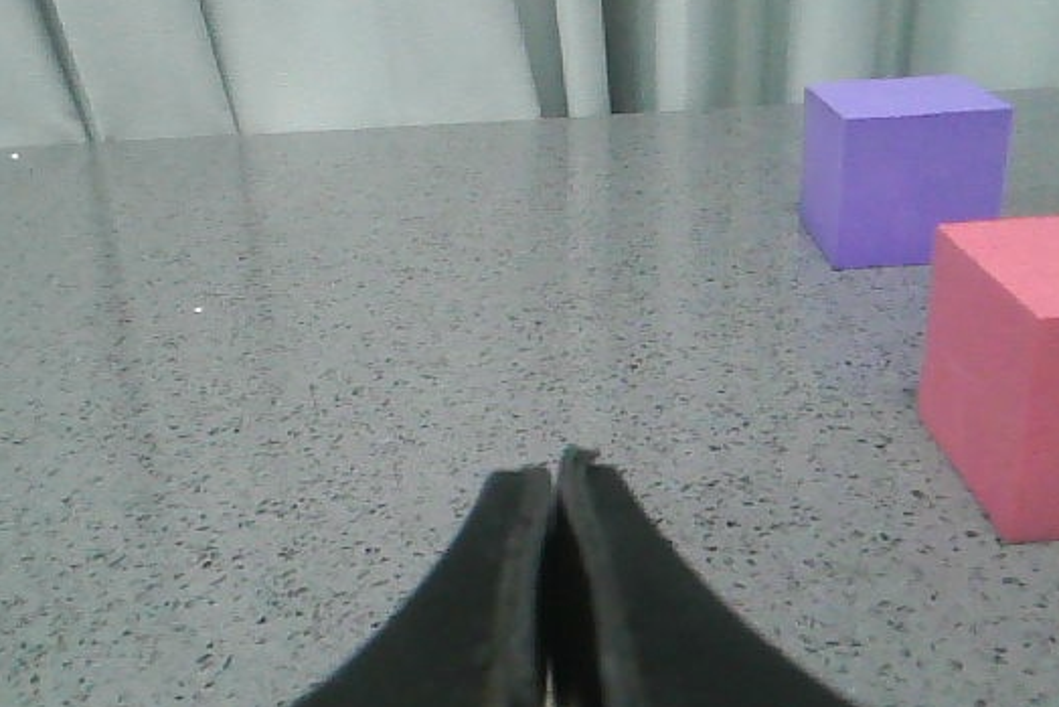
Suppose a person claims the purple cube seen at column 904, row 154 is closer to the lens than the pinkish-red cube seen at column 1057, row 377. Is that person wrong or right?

wrong

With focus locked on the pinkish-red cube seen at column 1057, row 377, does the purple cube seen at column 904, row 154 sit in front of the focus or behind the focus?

behind the focus

